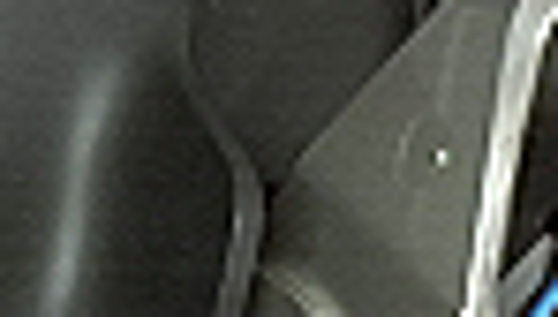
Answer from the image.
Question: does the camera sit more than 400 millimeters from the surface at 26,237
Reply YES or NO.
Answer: NO

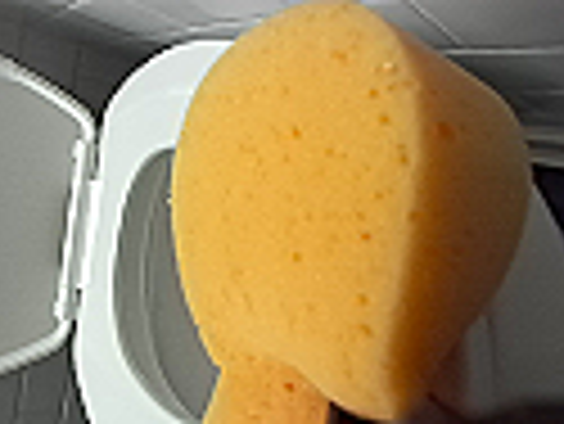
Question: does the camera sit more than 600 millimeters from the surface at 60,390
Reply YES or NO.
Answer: YES

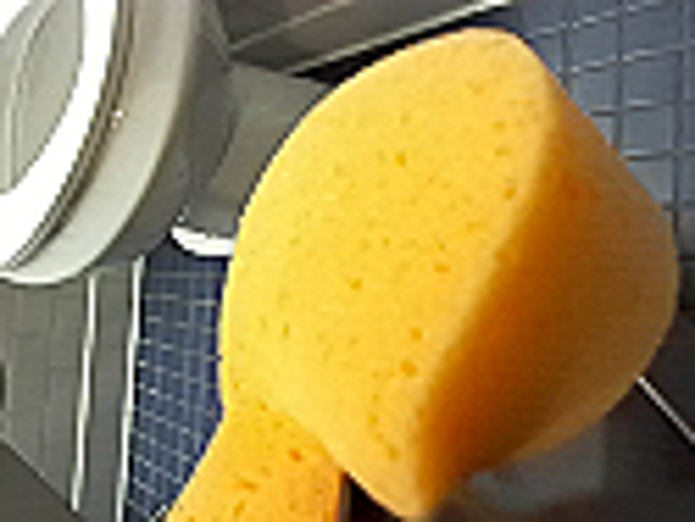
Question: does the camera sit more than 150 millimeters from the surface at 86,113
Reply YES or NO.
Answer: YES

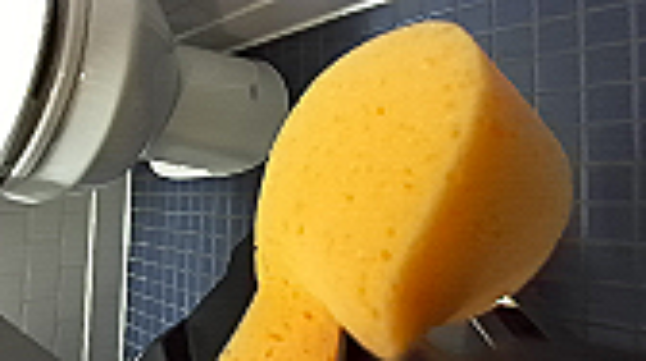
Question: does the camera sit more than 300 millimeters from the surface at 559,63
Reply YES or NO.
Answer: YES

